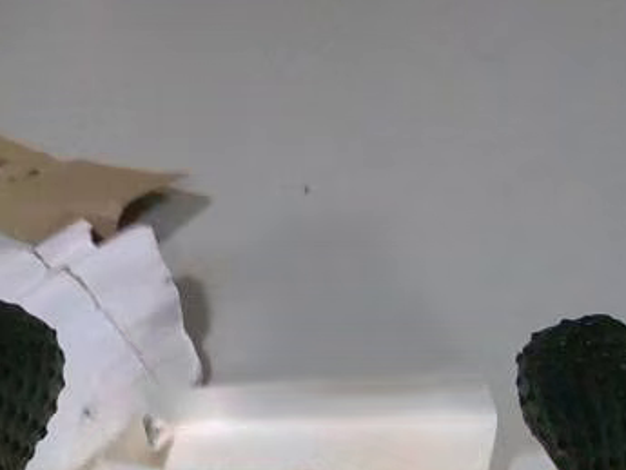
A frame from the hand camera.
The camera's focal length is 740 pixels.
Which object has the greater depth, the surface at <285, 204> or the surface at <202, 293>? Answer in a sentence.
Seen from the camera, of the surface at <285, 204> and the surface at <202, 293> the further one is the surface at <285, 204>.
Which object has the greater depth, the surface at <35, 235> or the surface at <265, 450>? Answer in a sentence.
Seen from the camera, of the surface at <35, 235> and the surface at <265, 450> the further one is the surface at <35, 235>.
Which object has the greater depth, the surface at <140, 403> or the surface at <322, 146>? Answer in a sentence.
Seen from the camera, of the surface at <140, 403> and the surface at <322, 146> the further one is the surface at <322, 146>.
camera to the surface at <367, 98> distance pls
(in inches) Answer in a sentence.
The z-distance from the camera to the surface at <367, 98> is 15 inches.
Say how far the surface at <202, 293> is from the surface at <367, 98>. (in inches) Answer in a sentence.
As the crow flies, the surface at <202, 293> to the surface at <367, 98> is 6 inches.
